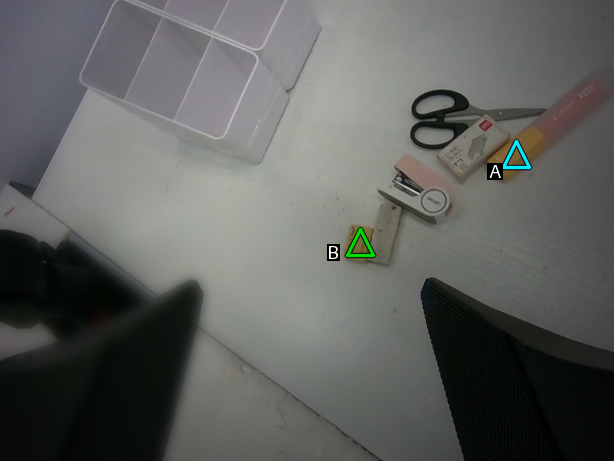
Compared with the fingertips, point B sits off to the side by 43 mm right.
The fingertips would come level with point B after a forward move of 135 mm.
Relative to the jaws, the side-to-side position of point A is 165 mm right.
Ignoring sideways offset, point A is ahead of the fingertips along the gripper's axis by 164 mm.
